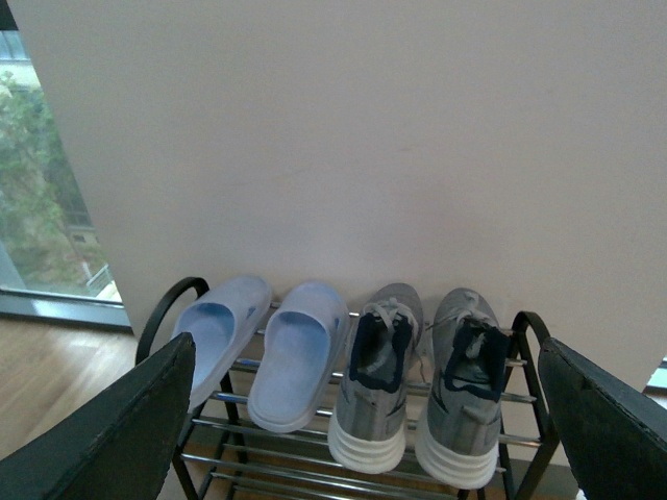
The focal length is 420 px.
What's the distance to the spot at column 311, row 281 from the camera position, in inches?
24.0
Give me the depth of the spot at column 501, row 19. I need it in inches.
16.6
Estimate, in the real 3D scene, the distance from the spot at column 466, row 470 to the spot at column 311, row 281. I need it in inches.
12.6
